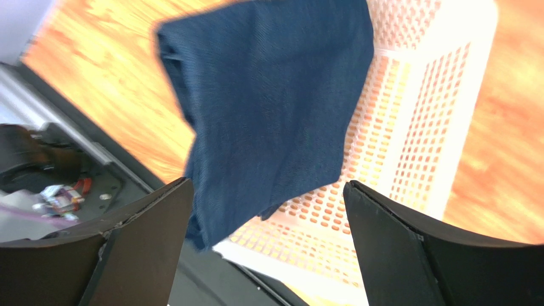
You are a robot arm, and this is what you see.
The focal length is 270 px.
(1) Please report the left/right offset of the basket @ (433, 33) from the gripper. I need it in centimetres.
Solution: 20 centimetres right
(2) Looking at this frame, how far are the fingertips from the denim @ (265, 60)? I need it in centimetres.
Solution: 16 centimetres
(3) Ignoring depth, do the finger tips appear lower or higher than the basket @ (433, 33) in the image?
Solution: lower
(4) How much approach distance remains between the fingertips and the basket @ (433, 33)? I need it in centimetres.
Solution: 24 centimetres
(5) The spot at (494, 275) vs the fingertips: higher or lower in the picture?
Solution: lower
